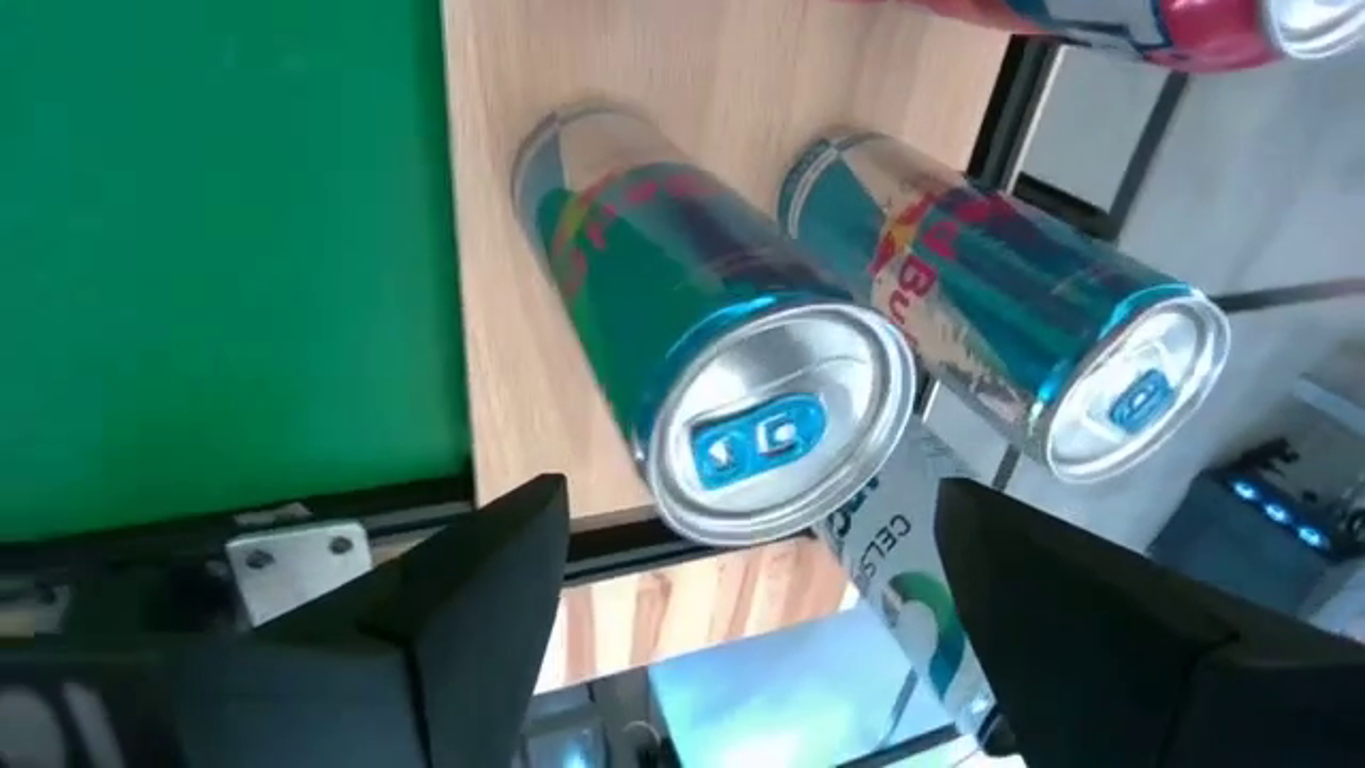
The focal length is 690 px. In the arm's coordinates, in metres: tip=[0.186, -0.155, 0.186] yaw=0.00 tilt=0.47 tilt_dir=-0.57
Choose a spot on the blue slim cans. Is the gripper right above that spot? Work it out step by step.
Blue slim cans: at (734, 395)
Where the gripper would land: (726, 456)
Offset right in the picture: about 0.002 m
Offset up in the picture: about 0.011 m
Picture right, in the arm's axes = (cos(yaw), sin(yaw)) = (cos(0.00), sin(0.00)) = (1.000, 0.000)
Picture up, in the arm's axes = (-sin(yaw), cos(yaw)) = (0.000, 1.000)
Move = offset right * picture right + offset up * picture up = 0.002 * (1.000, 0.000) + 0.011 * (0.000, 1.000) = (0.002, 0.011) m
Goal = tip + move = (0.186, -0.155) + (0.002, 0.011) = (0.188, -0.144) m
Distance to move = sqrt(0.002^2 + 0.011^2) = 0.011 m
Lined up (within 0.02 m)? 0.011 < 0.02, so yes
